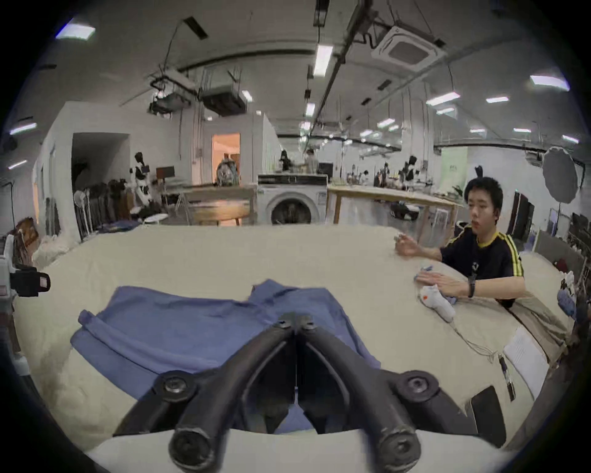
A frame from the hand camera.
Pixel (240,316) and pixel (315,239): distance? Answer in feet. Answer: ~1.7 feet
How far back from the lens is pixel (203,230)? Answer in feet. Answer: ~2.9 feet
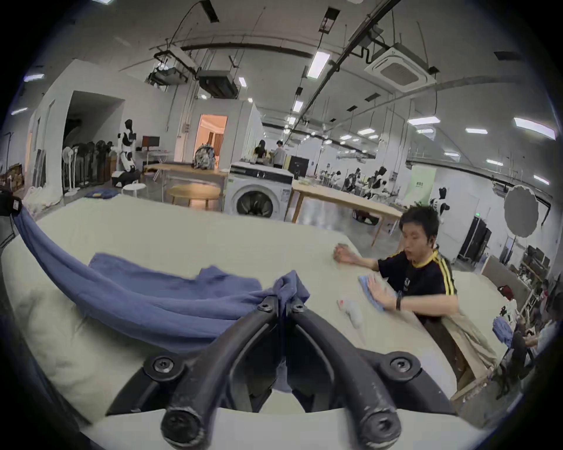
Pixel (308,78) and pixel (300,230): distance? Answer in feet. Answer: ~26.1 feet
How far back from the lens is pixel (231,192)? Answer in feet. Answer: ~4.9 feet
